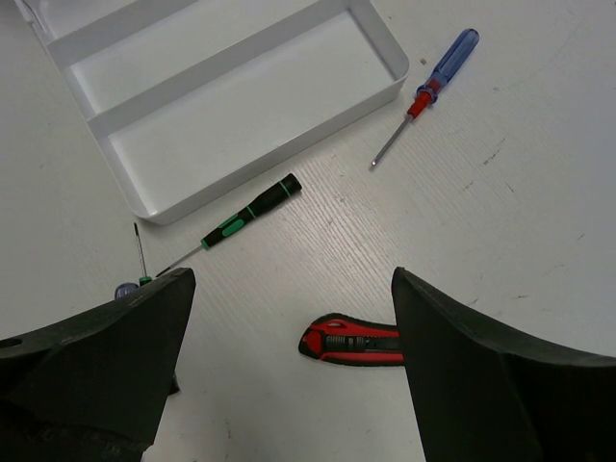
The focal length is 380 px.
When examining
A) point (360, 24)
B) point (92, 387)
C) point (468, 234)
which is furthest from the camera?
point (360, 24)

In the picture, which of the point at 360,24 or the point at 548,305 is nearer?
the point at 548,305

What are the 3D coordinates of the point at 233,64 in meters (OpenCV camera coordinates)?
(-0.069, -0.159, 0.347)

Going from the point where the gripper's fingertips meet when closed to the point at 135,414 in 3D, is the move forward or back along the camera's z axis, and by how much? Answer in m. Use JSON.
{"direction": "back", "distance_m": 0.048}

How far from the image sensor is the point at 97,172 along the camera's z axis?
33.9 cm

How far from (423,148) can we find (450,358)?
28.5cm

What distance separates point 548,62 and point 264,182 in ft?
0.971

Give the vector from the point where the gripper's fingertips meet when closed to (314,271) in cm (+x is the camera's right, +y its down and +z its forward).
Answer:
(1.1, 1.4, 17.7)

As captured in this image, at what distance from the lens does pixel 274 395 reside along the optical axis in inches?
12.22

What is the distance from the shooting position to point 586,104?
352mm

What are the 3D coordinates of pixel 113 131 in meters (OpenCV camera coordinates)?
(-0.177, -0.095, 0.339)

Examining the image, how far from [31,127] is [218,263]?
218 mm

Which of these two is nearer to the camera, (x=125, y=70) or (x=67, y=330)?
(x=67, y=330)

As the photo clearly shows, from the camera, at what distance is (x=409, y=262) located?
1.078ft

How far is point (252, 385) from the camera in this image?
0.311 meters

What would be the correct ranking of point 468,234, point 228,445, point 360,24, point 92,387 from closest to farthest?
point 92,387 → point 228,445 → point 468,234 → point 360,24

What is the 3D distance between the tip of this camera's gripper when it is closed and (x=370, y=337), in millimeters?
175

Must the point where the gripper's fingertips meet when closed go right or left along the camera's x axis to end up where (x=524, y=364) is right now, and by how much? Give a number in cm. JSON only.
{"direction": "right", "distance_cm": 4.2}

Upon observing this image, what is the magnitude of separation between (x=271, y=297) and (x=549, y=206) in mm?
261

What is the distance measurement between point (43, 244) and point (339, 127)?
0.281m

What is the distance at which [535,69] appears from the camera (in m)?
0.357

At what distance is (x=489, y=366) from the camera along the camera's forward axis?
7.2 centimetres

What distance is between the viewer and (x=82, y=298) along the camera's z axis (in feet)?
1.055

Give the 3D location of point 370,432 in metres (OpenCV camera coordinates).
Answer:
(0.051, 0.160, 0.307)

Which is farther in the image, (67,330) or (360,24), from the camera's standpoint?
(360,24)

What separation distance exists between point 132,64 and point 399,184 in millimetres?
274

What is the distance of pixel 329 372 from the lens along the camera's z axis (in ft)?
1.029
